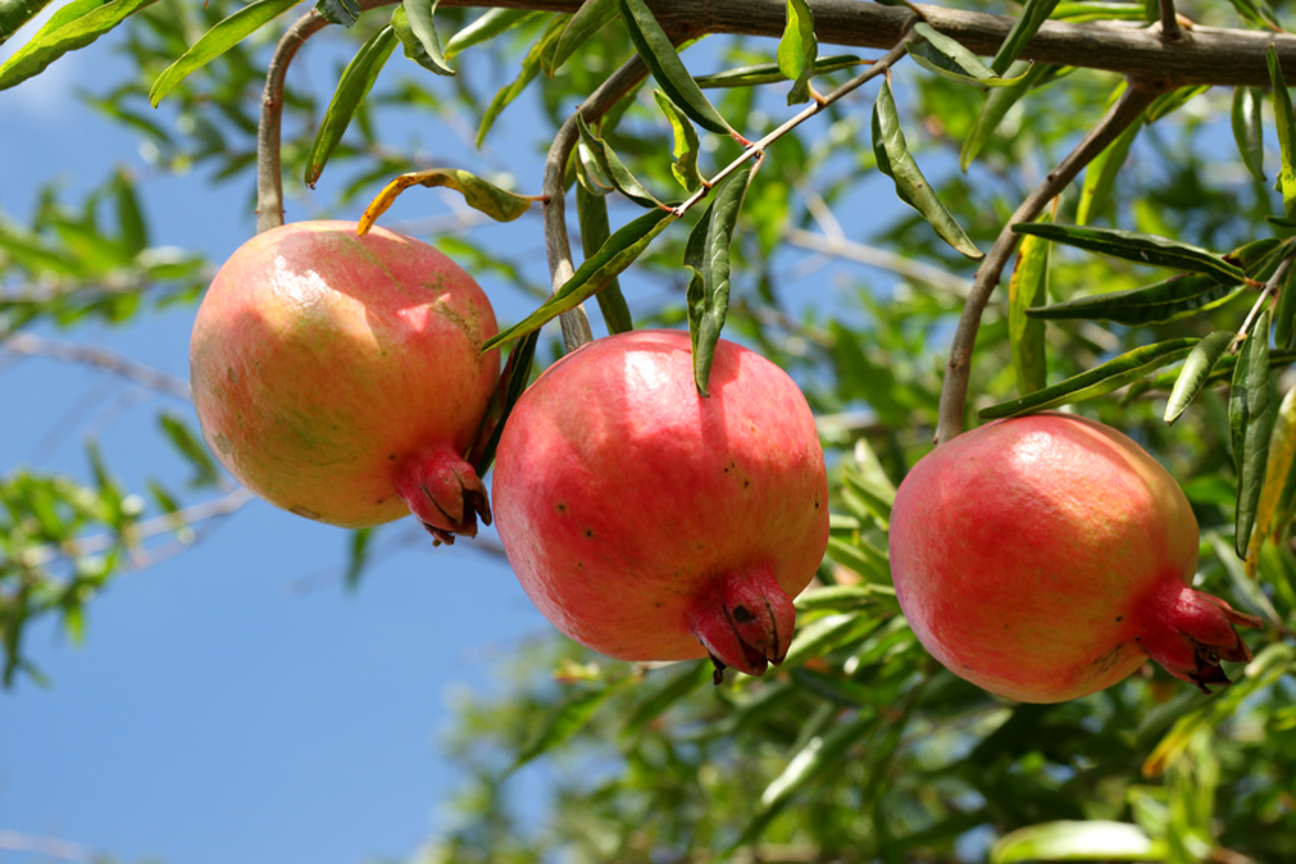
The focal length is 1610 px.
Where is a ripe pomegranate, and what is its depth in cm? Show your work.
Pixel: (1055, 564)
Edge pixels: (896, 496), (1247, 652)
Apparent size = sqrt((1247 - 896)^2 + (652 - 496)^2) = 384 px
True size: about 9.8 cm
Distance from the camera = focal length * true size / apparent size = 1610 * 9.8 / 384 = 41.1 cm
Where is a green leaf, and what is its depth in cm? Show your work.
Pixel: (1250, 426)
Edge pixels: (1241, 557), (1260, 313)
Apparent size = sqrt((1260 - 1241)^2 + (557 - 313)^2) = 245 px
True size: about 6.3 cm
Distance from the camera = focal length * true size / apparent size = 1610 * 6.3 / 245 = 41.4 cm
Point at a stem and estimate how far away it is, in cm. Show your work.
Pixel: (1009, 246)
Edge pixels: (936, 441), (1131, 81)
Apparent size = sqrt((1131 - 936)^2 + (441 - 81)^2) = 409 px
True size: about 12.1 cm
Distance from the camera = focal length * true size / apparent size = 1610 * 12.1 / 409 = 47.6 cm
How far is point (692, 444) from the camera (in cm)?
38.3
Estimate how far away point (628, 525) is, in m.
0.382
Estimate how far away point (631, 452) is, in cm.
38.3
